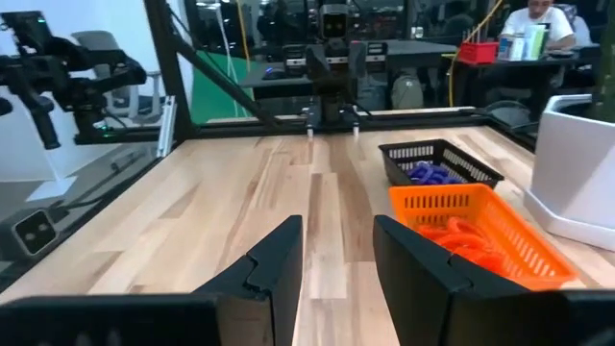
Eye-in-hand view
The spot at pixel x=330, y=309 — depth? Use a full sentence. Seen from the camera, the spot at pixel x=330, y=309 lies at a depth of 285 millimeters.
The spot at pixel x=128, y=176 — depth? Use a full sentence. Seen from the camera, the spot at pixel x=128, y=176 lies at a depth of 621 millimeters.
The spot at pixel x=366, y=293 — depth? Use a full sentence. Seen from the camera, the spot at pixel x=366, y=293 lies at a depth of 300 millimeters.
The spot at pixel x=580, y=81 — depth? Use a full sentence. Seen from the camera, the spot at pixel x=580, y=81 lies at a depth of 2540 millimeters.
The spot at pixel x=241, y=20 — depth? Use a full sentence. Seen from the camera, the spot at pixel x=241, y=20 lies at a depth of 3894 millimeters.
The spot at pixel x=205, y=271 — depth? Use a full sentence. Seen from the camera, the spot at pixel x=205, y=271 lies at a depth of 341 millimeters.
